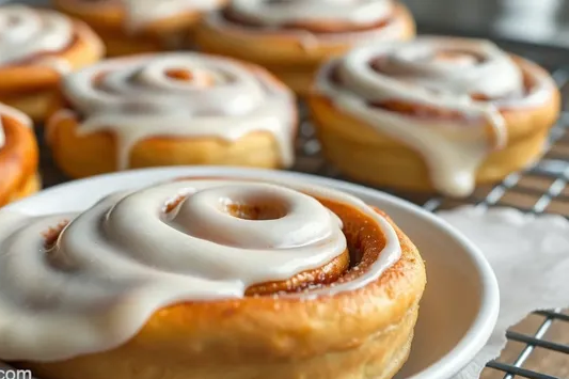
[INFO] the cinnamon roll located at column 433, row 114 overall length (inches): 3.7
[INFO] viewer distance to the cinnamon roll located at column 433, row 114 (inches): 20.1
